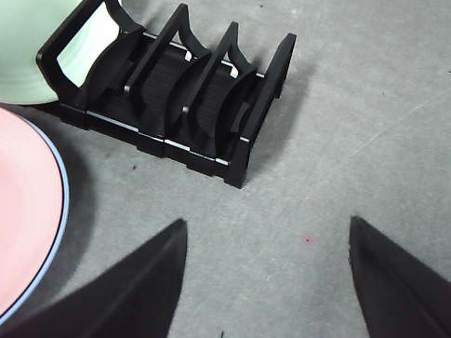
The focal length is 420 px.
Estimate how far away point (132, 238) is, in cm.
32.9
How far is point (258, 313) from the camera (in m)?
0.313
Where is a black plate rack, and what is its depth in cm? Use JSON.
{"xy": [191, 103], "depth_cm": 31.0}
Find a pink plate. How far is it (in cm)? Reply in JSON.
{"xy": [15, 216], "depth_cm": 31.8}
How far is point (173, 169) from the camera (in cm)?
36.4
